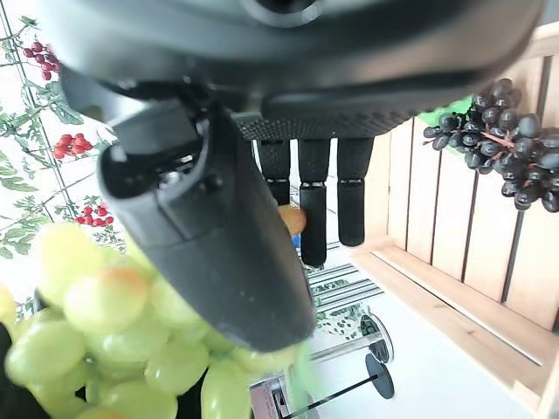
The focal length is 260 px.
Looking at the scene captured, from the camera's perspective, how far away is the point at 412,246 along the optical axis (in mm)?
505

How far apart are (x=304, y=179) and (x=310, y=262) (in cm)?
4.5

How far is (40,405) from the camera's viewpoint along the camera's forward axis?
0.315ft

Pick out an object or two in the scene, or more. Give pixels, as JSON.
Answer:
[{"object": "grapes", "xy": [106, 332]}]

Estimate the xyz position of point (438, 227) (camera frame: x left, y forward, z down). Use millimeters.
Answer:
(-267, 436, 17)

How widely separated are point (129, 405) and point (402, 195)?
51.0 cm

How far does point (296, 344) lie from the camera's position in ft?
0.260

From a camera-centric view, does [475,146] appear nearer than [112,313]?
No

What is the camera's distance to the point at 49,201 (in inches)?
31.90

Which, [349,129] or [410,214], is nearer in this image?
[349,129]

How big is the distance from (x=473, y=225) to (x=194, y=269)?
438 millimetres

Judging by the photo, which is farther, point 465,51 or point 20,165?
point 20,165

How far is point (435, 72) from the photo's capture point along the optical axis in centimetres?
4.8

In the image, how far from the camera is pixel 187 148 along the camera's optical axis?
5.2 centimetres

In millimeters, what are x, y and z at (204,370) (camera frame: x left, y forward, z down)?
(30, 108, 64)

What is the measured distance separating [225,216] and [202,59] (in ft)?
0.090

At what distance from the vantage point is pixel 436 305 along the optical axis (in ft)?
1.261

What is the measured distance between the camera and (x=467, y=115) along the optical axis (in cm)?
30.8
